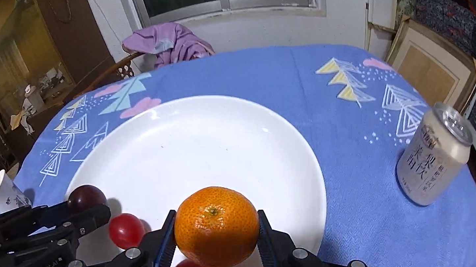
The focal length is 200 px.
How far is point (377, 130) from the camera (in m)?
0.192
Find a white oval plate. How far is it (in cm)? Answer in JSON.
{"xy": [182, 146], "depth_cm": 23.0}
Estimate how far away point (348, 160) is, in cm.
18.0
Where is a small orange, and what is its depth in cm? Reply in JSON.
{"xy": [216, 226], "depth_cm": 9.3}
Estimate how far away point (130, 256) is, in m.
0.072
